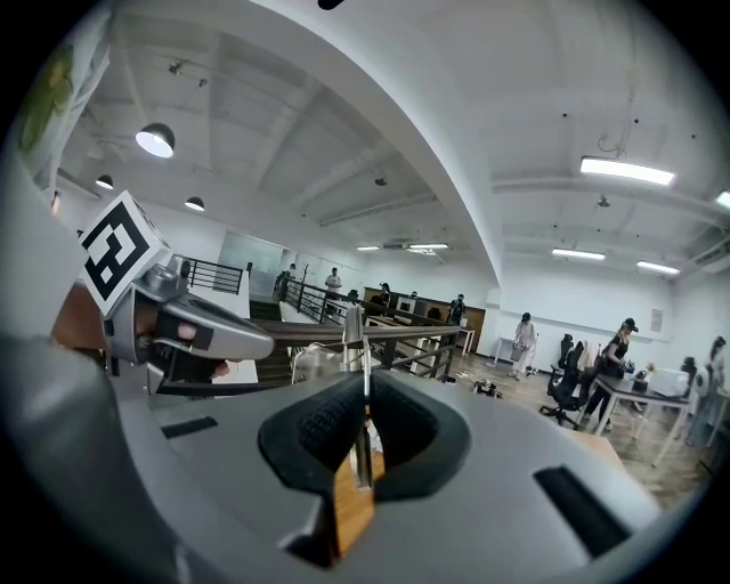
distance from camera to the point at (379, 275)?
I'd estimate 604.8 centimeters.
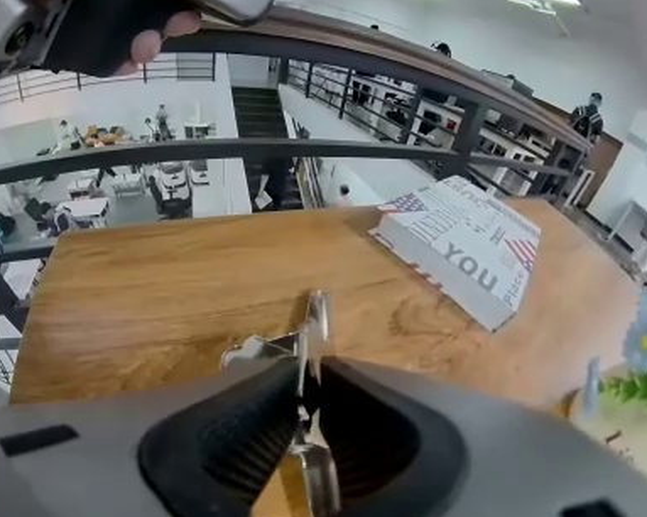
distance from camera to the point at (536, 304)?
I'd estimate 26.4 centimeters.
